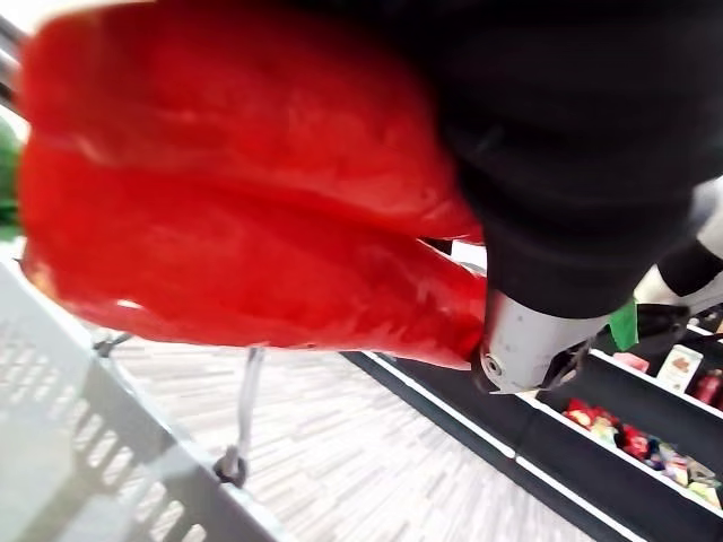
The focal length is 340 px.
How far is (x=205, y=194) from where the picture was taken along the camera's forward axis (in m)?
0.067

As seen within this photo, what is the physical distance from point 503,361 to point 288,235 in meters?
0.074

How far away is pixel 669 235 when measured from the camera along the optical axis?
0.187ft

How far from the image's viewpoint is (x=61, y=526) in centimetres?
18.5

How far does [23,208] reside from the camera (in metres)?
0.062

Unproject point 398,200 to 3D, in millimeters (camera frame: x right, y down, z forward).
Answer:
(6, -18, 74)

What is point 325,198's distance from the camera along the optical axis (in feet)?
0.233

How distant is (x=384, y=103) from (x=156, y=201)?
0.151 ft

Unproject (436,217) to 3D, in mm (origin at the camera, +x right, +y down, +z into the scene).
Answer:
(15, -15, 78)

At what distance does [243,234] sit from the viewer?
2.79 inches

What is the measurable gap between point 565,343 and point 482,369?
0.030 m

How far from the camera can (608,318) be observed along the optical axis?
0.082m

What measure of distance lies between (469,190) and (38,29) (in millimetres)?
75

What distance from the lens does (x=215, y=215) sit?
0.222ft

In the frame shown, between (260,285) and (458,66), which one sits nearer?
(458,66)

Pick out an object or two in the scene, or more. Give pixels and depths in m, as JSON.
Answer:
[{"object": "red-orange carrot", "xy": [250, 188], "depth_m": 0.067}]
